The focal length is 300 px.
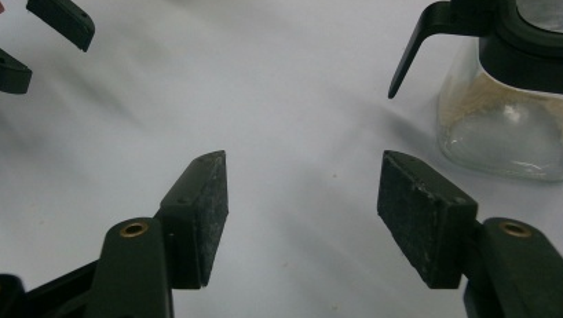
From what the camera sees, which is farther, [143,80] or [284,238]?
[143,80]

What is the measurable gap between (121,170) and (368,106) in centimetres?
17.7

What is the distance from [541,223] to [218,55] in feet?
0.813

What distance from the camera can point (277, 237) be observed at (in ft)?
0.551

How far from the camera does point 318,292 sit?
15.0 cm

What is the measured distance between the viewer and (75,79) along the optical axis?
0.266m

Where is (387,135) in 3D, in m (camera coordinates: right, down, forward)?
(0.069, -0.015, 0.193)

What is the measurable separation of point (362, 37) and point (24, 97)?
0.980 feet

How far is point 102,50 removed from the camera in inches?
11.18

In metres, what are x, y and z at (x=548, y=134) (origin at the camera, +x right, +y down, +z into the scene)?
(0.161, -0.015, 0.179)

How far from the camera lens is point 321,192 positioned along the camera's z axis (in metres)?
0.179

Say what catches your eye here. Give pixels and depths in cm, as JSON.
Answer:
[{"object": "jar", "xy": [512, 124], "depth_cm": 18.6}]

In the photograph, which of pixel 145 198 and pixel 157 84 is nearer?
pixel 145 198

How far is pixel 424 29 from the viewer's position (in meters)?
0.143

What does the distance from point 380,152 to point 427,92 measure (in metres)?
0.061

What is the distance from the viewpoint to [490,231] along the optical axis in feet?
0.214

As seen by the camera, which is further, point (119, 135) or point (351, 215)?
point (119, 135)

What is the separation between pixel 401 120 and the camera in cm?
19.8
